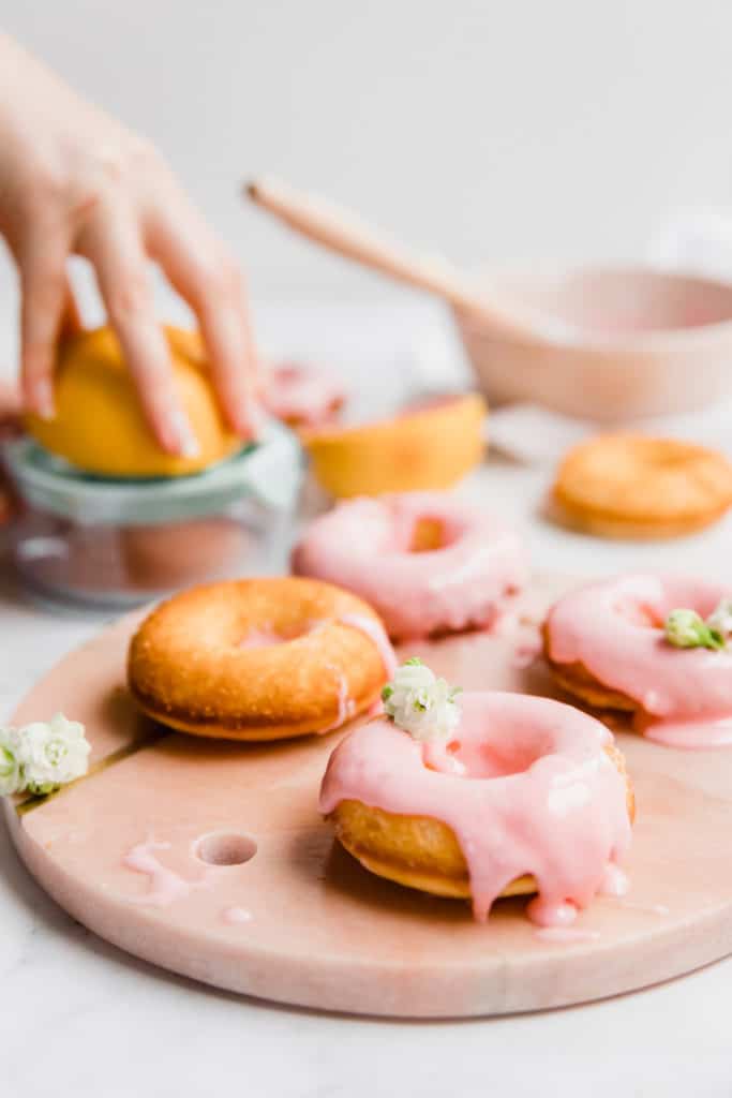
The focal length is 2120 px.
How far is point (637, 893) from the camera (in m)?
0.546
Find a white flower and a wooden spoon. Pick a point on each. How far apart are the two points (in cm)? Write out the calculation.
White flower: pixel (421, 702), depth ≈ 56.0 cm
Wooden spoon: pixel (390, 256), depth ≈ 85.6 cm
Gap across the image ≈ 15.9 cm
Depth gap = 85.6 − 56.0 = 29.6 cm
Straight-line distance = √(gap across the image² + depth gap²) = √(15.9² + 29.6²) = 33.6 cm
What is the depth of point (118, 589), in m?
0.747
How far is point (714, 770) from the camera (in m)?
0.599
